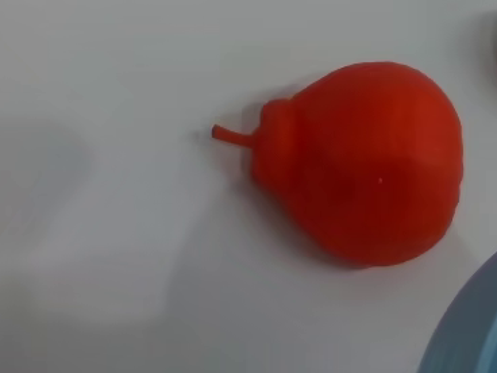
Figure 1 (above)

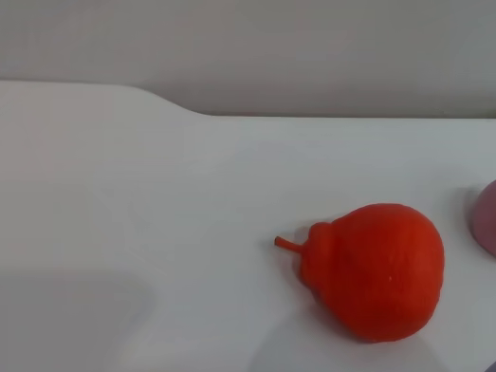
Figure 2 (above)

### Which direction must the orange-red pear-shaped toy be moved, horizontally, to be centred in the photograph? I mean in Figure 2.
left

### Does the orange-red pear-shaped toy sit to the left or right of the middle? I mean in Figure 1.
right

